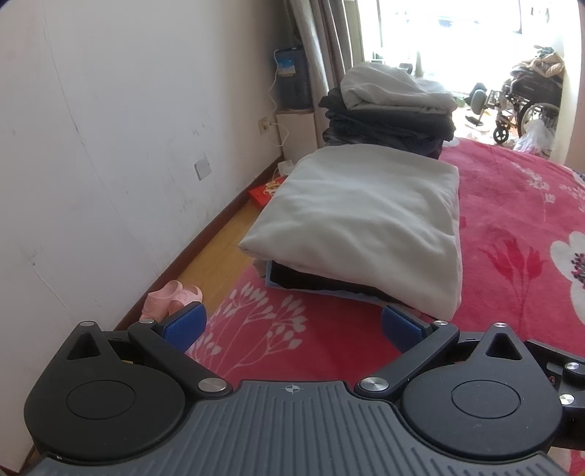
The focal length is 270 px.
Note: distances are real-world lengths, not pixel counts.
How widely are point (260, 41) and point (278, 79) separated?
0.25 m

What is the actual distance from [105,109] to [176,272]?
2.427 ft

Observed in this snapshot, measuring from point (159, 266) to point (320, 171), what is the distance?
912 millimetres

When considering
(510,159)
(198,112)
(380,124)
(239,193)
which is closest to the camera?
(380,124)

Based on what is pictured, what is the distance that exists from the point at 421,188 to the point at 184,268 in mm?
1077

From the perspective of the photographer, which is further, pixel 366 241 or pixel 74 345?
pixel 366 241

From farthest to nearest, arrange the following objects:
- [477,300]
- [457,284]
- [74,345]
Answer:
[477,300] → [457,284] → [74,345]

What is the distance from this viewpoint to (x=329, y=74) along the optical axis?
1361mm

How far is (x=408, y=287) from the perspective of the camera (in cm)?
26.3

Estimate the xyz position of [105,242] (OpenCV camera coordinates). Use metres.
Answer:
(-0.660, 0.002, 0.799)

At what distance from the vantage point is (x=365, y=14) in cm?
149.6

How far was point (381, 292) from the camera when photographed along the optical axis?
0.974 feet

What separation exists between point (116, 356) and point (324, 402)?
0.208 feet

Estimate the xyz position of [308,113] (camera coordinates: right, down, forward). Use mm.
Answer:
(81, -712, 1414)

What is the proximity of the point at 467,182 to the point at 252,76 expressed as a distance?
1.20 meters

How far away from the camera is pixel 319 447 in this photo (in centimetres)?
4.4

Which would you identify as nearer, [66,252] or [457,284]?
[457,284]

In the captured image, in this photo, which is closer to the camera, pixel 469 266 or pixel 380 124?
pixel 469 266

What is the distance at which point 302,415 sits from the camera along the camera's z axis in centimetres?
5.4

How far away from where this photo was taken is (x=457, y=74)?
2240mm

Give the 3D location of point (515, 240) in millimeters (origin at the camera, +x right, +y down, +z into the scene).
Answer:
(405, -1, 383)

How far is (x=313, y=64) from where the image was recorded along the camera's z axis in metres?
1.26

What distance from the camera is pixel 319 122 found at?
4.737 ft
